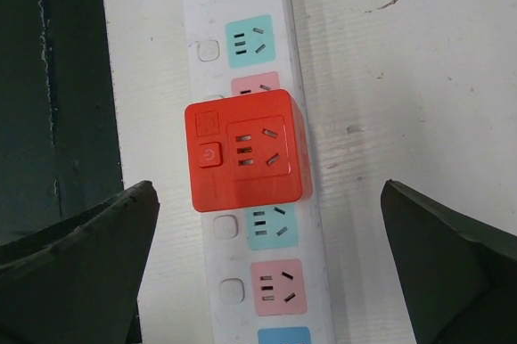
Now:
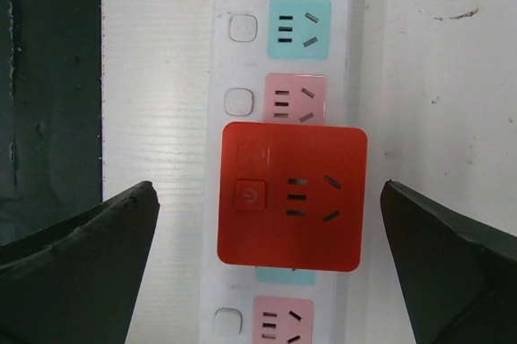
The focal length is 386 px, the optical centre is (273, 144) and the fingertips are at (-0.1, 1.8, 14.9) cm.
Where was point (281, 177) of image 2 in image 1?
[231, 137]
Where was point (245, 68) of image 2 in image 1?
[215, 79]
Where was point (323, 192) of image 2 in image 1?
[263, 142]
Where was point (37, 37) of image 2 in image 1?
[68, 97]
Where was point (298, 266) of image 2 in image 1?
[255, 203]
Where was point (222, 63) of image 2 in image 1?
[197, 79]
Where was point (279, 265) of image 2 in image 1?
[240, 205]
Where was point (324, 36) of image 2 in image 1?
[270, 42]
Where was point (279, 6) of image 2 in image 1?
[232, 28]
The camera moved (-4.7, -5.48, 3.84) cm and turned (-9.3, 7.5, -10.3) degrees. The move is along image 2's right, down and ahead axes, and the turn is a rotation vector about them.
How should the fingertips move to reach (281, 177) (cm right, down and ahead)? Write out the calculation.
Match in image 1: (231, 137)
Lens distortion: small
Corrected for the turn = (231, 137) rotated by (9.3, -7.5, 10.3) degrees = (186, 60)
Parallax in y = 60 - 177 = -117 px
Pixels from centre = 60 - 144 = -84 px
Depth = (focal length * move down - pixels from centre * move ahead) / parallax = (386 * (-5.48) - (-84) * 3.84) / (-117) = (-2115.28 - (-322.56)) / (-117) = -1792.72 / (-117) = 15.3 cm
Right of the camera = (x - centre x) * depth / focal length = (281 - 273) * 15.3 / 386 = 0.3 cm
Down from the camera = (y - centre y) * depth / focal length = (177 - 144) * 15.3 / 386 = 1.3 cm
From the fingertips = (right, down, depth) - fingertips = (0.3, 1.3, 15.3) - (-0.1, 1.8, 14.9) = (0.4, -0.5, 0.4) cm
Between the fingers? maybe
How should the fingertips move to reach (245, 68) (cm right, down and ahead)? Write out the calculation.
Match in image 1: (215, 79)
Lens distortion: small
Corrected for the turn = (215, 79) rotated by (9.3, -7.5, 10.3) degrees = (178, -5)
Parallax in y = -5 - 68 = -73 px
Pixels from centre = -5 - 144 = -149 px
Depth = (focal length * move down - pixels from centre * move ahead) / parallax = (386 * (-5.48) - (-149) * 3.84) / (-73) = (-2115.28 - (-572.16)) / (-73) = -1543.12 / (-73) = 21.1 cm
Right of the camera = (x - centre x) * depth / focal length = (245 - 273) * 21.1 / 386 = -1.5 cm
Down from the camera = (y - centre y) * depth / focal length = (68 - 144) * 21.1 / 386 = -4.2 cm
From the fingertips = (right, down, depth) - fingertips = (-1.5, -4.2, 21.1) - (-0.1, 1.8, 14.9) = (-1.4, -6.0, 6.2) cm
Between the fingers? no
